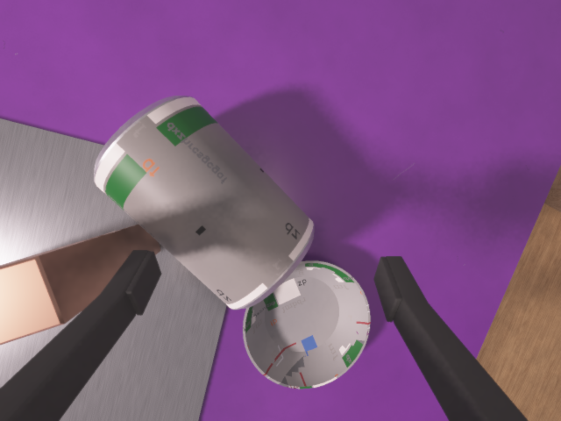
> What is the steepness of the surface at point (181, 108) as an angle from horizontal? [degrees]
45
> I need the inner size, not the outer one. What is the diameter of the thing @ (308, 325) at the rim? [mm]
92
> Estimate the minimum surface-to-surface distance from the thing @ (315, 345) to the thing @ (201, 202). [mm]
7
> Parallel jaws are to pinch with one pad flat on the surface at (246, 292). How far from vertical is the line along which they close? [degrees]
28
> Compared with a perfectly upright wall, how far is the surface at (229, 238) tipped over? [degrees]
84
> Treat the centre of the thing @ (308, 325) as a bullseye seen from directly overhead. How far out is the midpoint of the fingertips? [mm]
78
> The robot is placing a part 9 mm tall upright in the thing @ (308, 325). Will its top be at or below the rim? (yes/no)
yes
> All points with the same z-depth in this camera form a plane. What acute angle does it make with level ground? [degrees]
10
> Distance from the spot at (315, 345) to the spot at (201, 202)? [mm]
160
